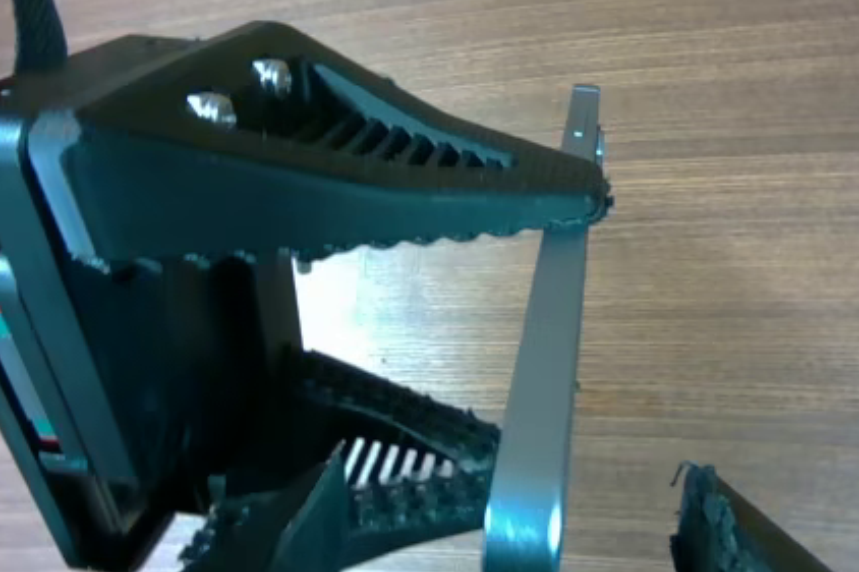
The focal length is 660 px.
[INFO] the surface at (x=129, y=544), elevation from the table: 10.3 in
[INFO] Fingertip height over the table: 11.6 in
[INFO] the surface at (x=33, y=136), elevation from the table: 12.9 in
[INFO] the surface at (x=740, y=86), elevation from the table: 0.0 in
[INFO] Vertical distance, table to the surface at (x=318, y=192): 12.1 in
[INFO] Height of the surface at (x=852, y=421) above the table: 0.0 in
